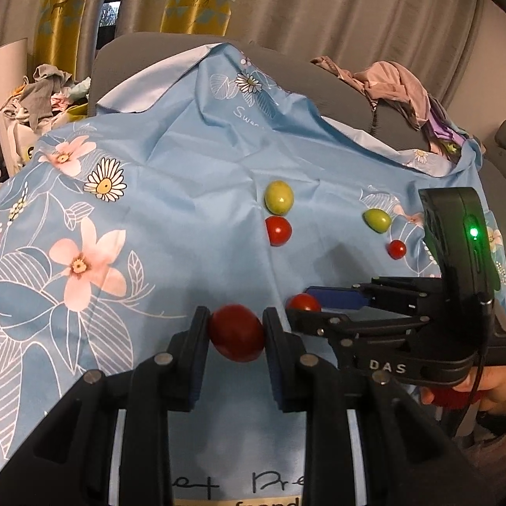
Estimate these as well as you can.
Would a person facing the camera see the green fruit at <375, 218> to the left of the red tomato at <234, 331>? Yes.
Would `dist(the green fruit at <375, 218>) < dist(the red tomato at <234, 331>)` evaluate to true, with dist measured from the camera? No.
Which of the yellow fruit at <278, 195> or the green fruit at <375, 218> would come nearer the other if slid rightward in the camera's view? The yellow fruit.
Which direction, right or left, would a camera pan that heads away from the blue cloth at <146, 206>? Right.
